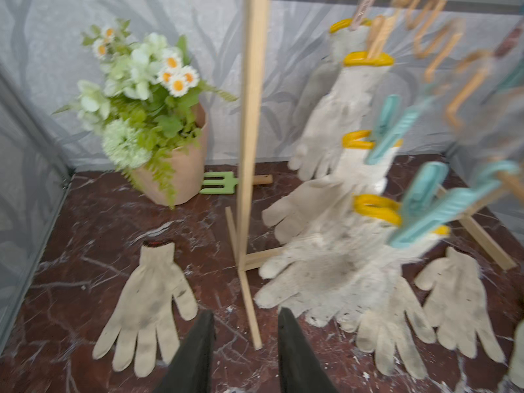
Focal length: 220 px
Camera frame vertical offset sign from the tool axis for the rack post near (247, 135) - Up
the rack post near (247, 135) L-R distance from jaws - 0.2 cm to the right
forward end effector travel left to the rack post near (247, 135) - 14.4 cm
